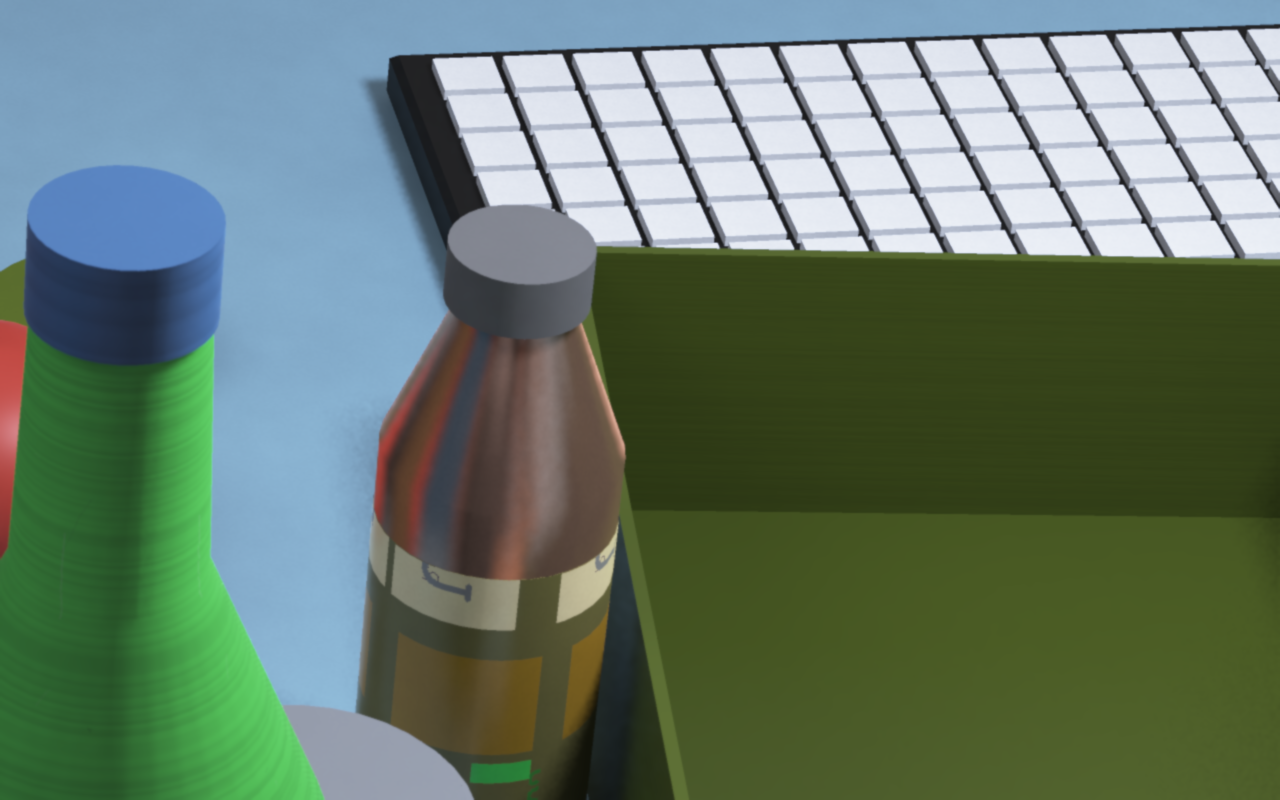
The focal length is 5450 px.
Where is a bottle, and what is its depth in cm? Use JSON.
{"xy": [498, 518], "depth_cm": 110.0}
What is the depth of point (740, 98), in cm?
143.5
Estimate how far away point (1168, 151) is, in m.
1.433
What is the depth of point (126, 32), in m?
1.466
